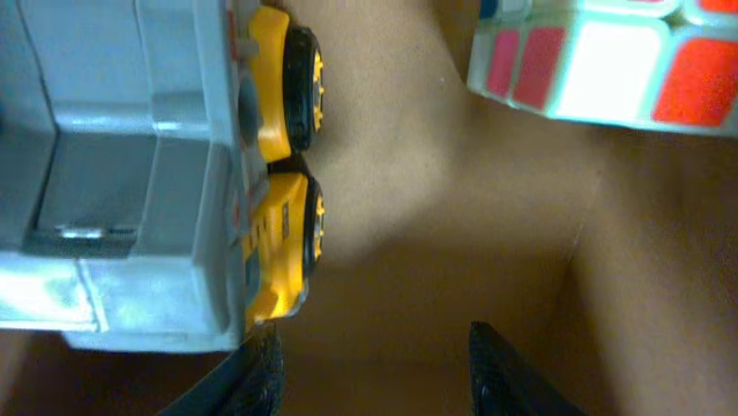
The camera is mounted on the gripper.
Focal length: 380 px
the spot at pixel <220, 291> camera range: 6 centimetres
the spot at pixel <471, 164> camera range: 14 centimetres
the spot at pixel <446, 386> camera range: 17 centimetres
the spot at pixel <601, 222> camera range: 14 centimetres
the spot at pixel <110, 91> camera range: 6 centimetres
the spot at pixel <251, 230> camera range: 8 centimetres
